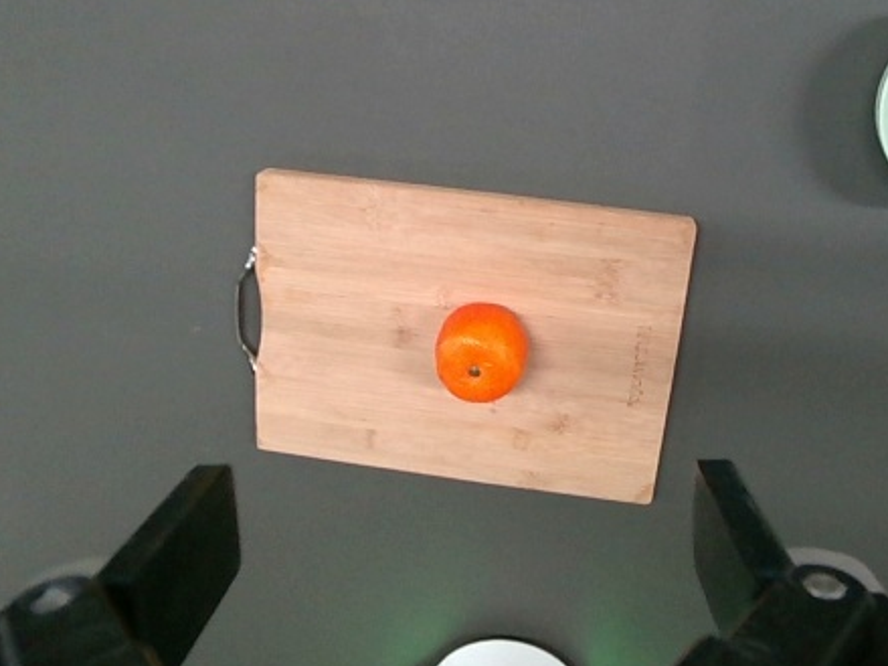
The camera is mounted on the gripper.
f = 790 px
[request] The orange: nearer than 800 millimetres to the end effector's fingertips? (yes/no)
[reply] Yes
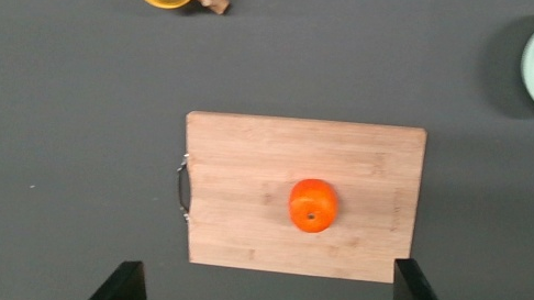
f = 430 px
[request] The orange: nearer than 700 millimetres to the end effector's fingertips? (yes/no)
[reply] Yes
